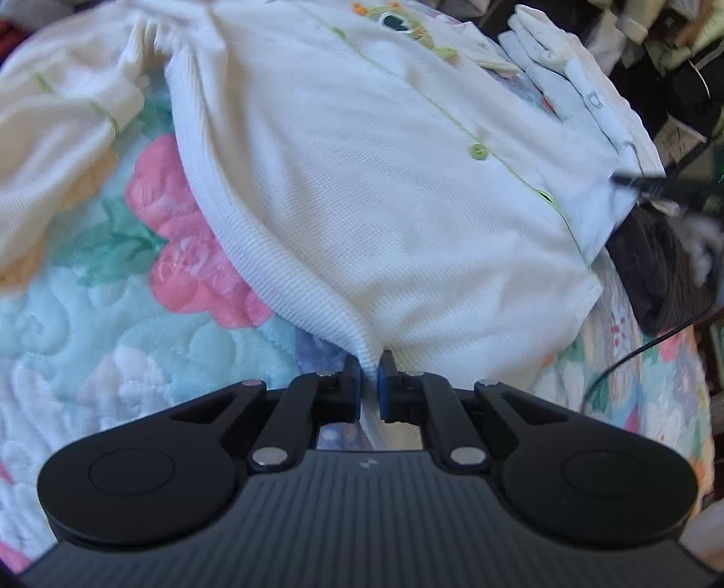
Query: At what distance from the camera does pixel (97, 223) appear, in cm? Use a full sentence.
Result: The distance between the lens and pixel (97, 223) is 13.7 cm.
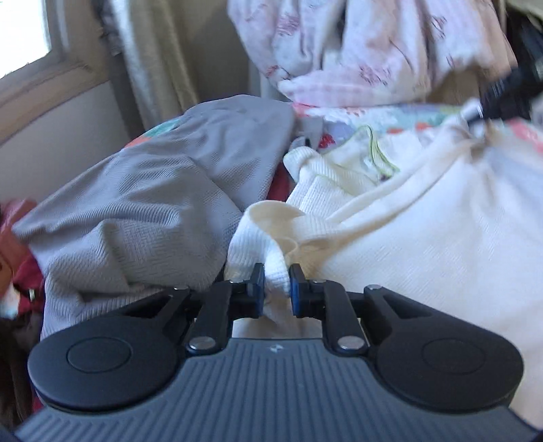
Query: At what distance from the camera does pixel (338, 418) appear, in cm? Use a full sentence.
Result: The distance between the lens and pixel (338, 418) is 3.8 cm.
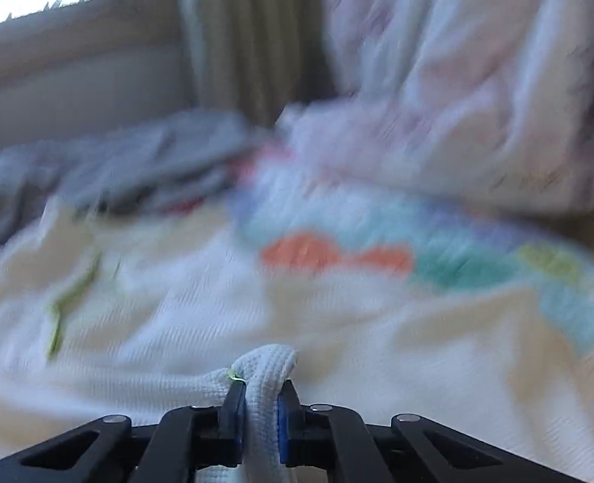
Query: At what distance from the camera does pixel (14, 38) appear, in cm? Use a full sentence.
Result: The distance between the lens and pixel (14, 38) is 70.6 cm.
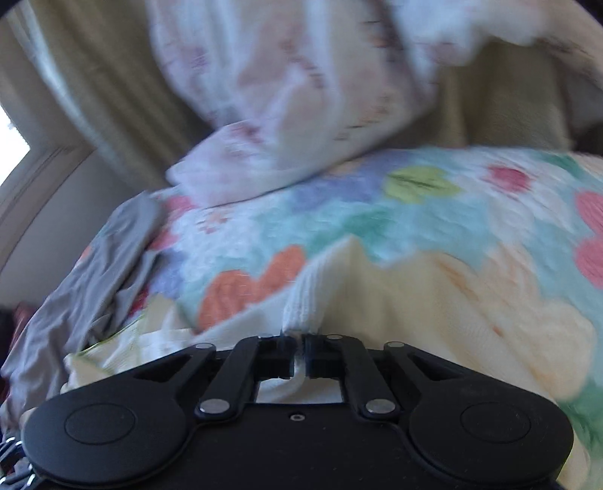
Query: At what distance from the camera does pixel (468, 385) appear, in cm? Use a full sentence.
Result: The distance between the lens and pixel (468, 385) is 5.8 cm.
